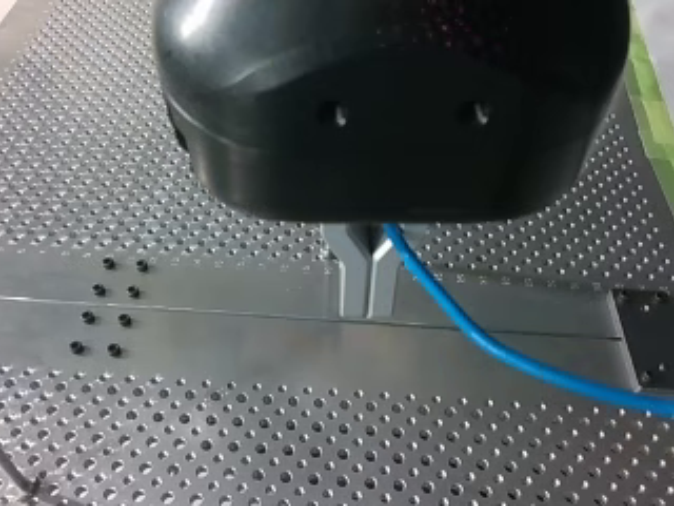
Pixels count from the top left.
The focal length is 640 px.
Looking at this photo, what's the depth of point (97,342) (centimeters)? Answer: 52 cm
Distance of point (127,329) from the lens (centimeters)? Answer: 53 cm
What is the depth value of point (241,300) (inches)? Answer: 22 in
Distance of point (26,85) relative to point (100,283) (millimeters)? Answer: 333 mm
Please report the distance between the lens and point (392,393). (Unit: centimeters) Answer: 50 cm
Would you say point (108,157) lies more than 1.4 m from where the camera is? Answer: Nope
